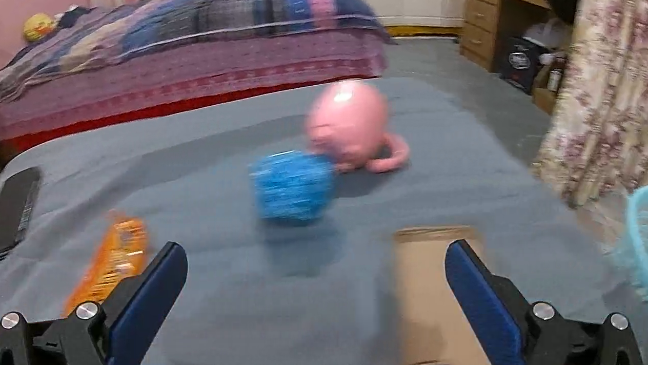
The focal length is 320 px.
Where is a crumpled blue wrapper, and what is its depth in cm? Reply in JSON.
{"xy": [291, 191], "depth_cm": 24.1}
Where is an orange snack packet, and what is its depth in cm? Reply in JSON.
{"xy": [111, 268], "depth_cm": 21.5}
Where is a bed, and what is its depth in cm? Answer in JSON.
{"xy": [181, 50], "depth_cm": 104.1}
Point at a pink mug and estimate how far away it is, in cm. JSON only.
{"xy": [350, 127], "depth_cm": 28.8}
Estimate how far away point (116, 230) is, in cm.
24.7
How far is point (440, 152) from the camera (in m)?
0.330
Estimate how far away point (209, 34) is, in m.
1.033
